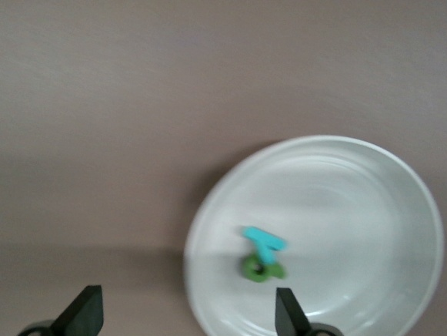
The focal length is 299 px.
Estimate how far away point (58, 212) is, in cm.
23.5
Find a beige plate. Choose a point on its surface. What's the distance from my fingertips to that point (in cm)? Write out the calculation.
Where the fingertips would meet: at (191, 295), depth ≈ 16.4 cm
Beige plate: at (364, 231), depth ≈ 24.5 cm
Forward = object depth - fingertip depth = 24.5 - 16.4 = 8.1 cm
Right of the fingertips ≈ 13.8 cm
Down from the fingertips ≈ -2.2 cm
Total distance = √(forward² + right² + down²) = √(8.1² + 13.8² + (-2.2)²) = 16.2 cm
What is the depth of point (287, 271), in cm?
25.0
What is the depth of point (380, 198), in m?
0.235
